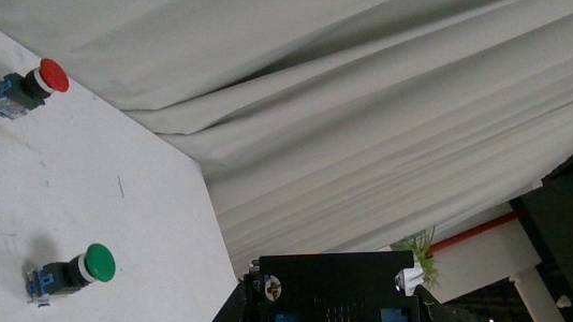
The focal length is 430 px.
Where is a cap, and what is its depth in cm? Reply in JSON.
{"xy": [100, 262], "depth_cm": 40.0}
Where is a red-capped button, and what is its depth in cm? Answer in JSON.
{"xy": [53, 73], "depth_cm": 44.8}
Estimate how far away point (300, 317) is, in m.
0.09
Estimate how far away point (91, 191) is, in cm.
55.9
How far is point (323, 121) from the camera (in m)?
0.94
